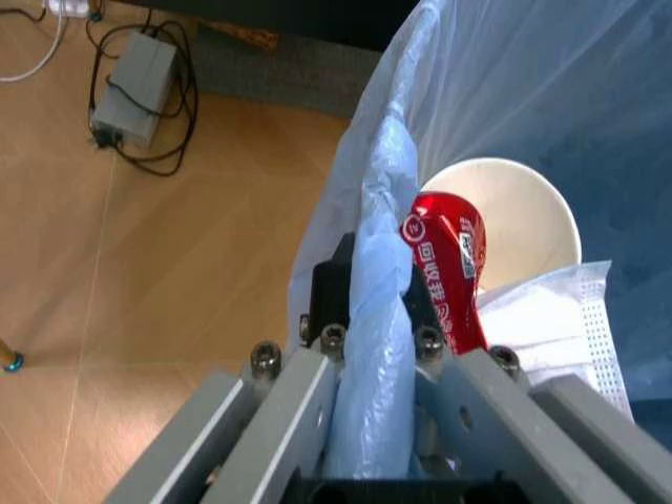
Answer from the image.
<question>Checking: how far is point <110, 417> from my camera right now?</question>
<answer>72.5 centimetres.</answer>
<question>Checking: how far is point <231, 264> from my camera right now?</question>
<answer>89.0 centimetres.</answer>
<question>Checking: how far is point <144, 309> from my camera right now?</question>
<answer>80.5 centimetres.</answer>
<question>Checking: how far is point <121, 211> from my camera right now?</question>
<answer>85.9 centimetres.</answer>
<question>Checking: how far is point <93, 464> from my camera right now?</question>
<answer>69.5 centimetres.</answer>
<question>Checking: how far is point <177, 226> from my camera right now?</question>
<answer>88.5 centimetres.</answer>
